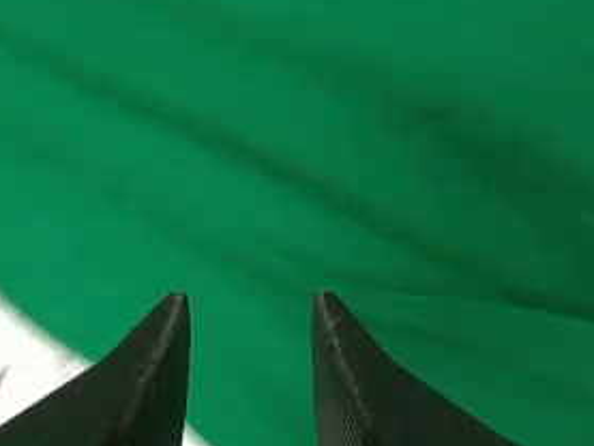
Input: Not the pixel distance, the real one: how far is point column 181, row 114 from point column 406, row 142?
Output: 0.074 m
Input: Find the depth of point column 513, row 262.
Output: 0.229 m
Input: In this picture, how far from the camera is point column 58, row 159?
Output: 0.282 m
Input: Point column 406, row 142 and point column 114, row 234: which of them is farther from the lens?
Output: point column 114, row 234
